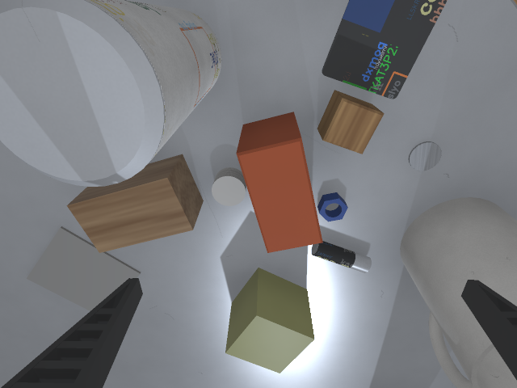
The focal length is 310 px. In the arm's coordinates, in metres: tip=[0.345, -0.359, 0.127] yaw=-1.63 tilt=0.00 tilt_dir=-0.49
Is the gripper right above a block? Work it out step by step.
Block: pixel (279, 183)
Spot straight below the gripper: (285, 172)
Gap right in the picture: about -0.004 m
Gap up in the picture: about -0.006 m
Picture right, in the arm's axes = (cos(yaw), sin(yaw)) = (cos(-1.63), sin(-1.63)) = (-0.059, -0.998)
Picture up, in the arm's axes = (-sin(yaw), cos(yaw)) = (0.998, -0.059)
Move = gap right * picture right + gap up * picture up = -0.004 * (-0.059, -0.998) + (-0.006) * (0.998, -0.059) = (-0.006, 0.004) m
New position = tip + move = (0.345, -0.359) + (-0.006, 0.004) = (0.339, -0.355) m
Length of the move = sqrt((-0.006)^2 + 0.004^2) = 0.007 m
Lined up (within 0.02 m)? 0.007 < 0.02, so yes
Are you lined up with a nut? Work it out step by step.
Nut: pixel (335, 212)
Spot straight below the gripper: (285, 172)
Gap right in the picture: about 0.044 m
Gap up in the picture: about -0.059 m
Picture right, in the arm's axes = (cos(yaw), sin(yaw)) = (cos(-1.63), sin(-1.63)) = (-0.059, -0.998)
Picture up, in the arm's axes = (-sin(yaw), cos(yaw)) = (0.998, -0.059)
Move = gap right * picture right + gap up * picture up = 0.044 * (-0.059, -0.998) + (-0.059) * (0.998, -0.059) = (-0.061, -0.040) m
New position = tip + move = (0.345, -0.359) + (-0.061, -0.040) = (0.284, -0.399) m
Length of the move = sqrt((-0.061)^2 + (-0.040)^2) = 0.073 m
Lined up (within 0.02 m)? 0.073 >= 0.02, so no
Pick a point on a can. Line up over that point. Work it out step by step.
Can: pixel (98, 83)
Spot straight below the gripper: (285, 172)
Gap right in the picture: about -0.053 m
Gap up in the picture: about 0.062 m
Picture right, in the arm's axes = (cos(yaw), sin(yaw)) = (cos(-1.63), sin(-1.63)) = (-0.059, -0.998)
Picture up, in the arm's axes = (-sin(yaw), cos(yaw)) = (0.998, -0.059)
Move = gap right * picture right + gap up * picture up = -0.053 * (-0.059, -0.998) + 0.062 * (0.998, -0.059) = (0.065, 0.049) m
New position = tip + move = (0.345, -0.359) + (0.065, 0.049) = (0.410, -0.310) m
Length of the move = sqrt(0.065^2 + 0.049^2) = 0.081 m
Lined up already (within 0.02 m)? 0.081 >= 0.02, so no
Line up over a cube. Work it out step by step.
Cube: pixel (349, 122)
Spot straight below the gripper: (285, 172)
Gap right in the picture: about 0.040 m
Gap up in the picture: about 0.020 m
Picture right, in the arm's axes = (cos(yaw), sin(yaw)) = (cos(-1.63), sin(-1.63)) = (-0.059, -0.998)
Picture up, in the arm's axes = (-sin(yaw), cos(yaw)) = (0.998, -0.059)
Move = gap right * picture right + gap up * picture up = 0.040 * (-0.059, -0.998) + 0.020 * (0.998, -0.059) = (0.018, -0.041) m
New position = tip + move = (0.345, -0.359) + (0.018, -0.041) = (0.363, -0.400) m
Length of the move = sqrt(0.018^2 + (-0.041)^2) = 0.045 m
Lined up already (within 0.02 m)? 0.045 >= 0.02, so no
